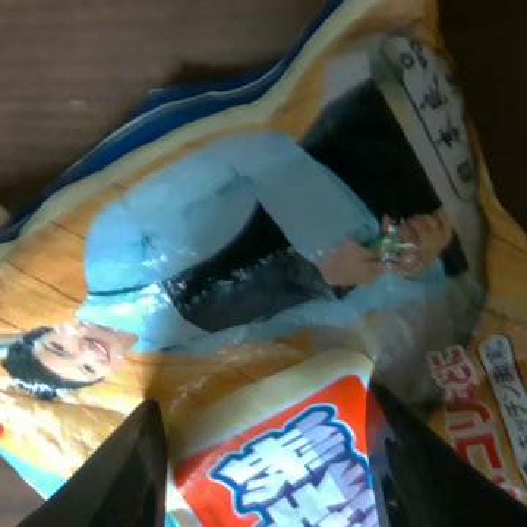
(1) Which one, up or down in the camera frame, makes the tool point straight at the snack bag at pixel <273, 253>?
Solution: Up
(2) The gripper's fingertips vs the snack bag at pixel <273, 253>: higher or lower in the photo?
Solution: Lower
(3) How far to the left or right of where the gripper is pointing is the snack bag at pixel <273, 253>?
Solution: Right: 0.3 cm
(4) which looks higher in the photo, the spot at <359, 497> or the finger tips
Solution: The finger tips
